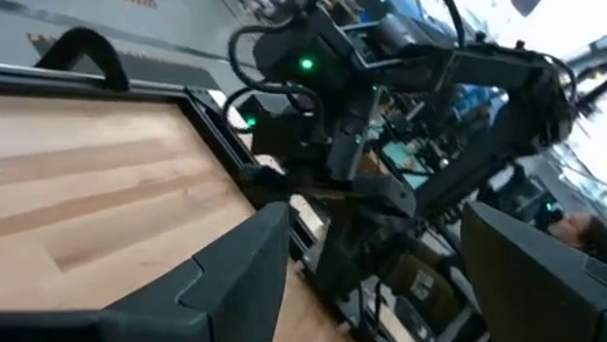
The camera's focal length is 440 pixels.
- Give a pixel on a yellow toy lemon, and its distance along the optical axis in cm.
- Yellow toy lemon not found.
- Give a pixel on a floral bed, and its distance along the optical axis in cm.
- Floral bed not visible.
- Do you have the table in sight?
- Yes.
